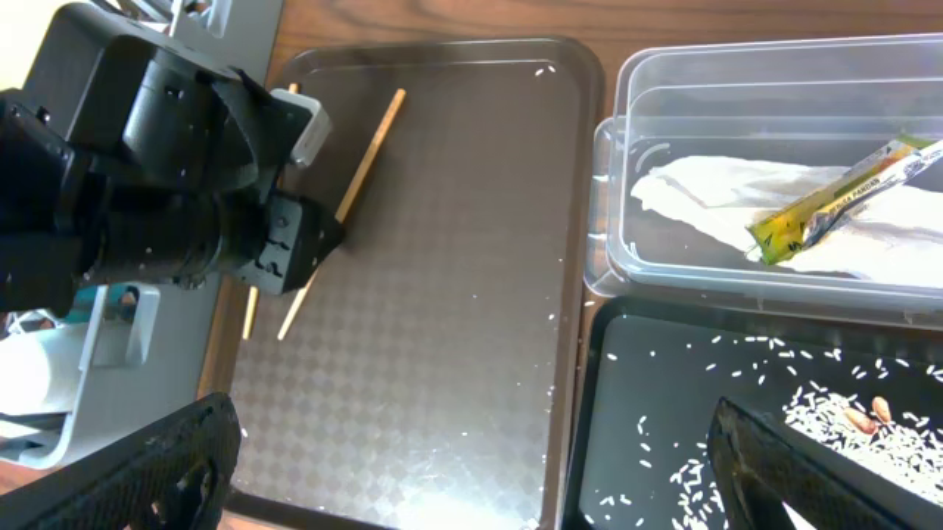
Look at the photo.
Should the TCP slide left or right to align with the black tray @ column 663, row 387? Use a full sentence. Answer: Measured against the claw, the black tray @ column 663, row 387 lies right.
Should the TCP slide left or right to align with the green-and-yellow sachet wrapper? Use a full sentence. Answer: Measured against the claw, the green-and-yellow sachet wrapper lies right.
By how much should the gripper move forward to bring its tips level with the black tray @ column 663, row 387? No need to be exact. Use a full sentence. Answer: Along the tool axis, the black tray @ column 663, row 387 sits beyond the tool tip by 19 cm.
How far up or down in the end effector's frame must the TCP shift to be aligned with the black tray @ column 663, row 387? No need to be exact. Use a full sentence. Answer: The TCP, moving up or down in the gripper's frame to center on the black tray @ column 663, row 387, needs to go 14 cm down.
